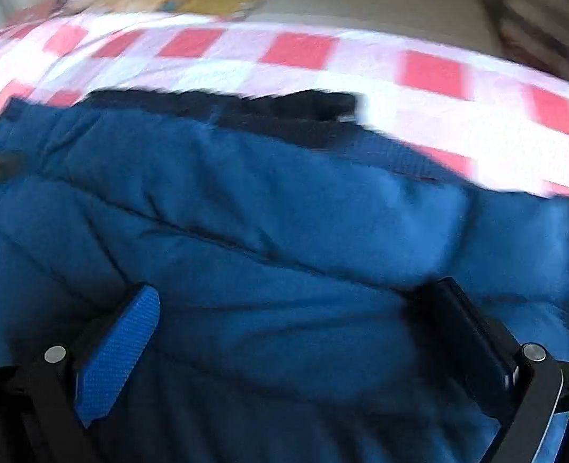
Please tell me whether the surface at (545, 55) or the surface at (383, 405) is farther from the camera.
the surface at (545, 55)

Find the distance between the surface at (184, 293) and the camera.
4.2in

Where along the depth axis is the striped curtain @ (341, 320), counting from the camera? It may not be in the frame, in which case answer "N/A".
N/A

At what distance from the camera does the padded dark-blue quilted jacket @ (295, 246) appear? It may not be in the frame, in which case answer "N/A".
4.2in

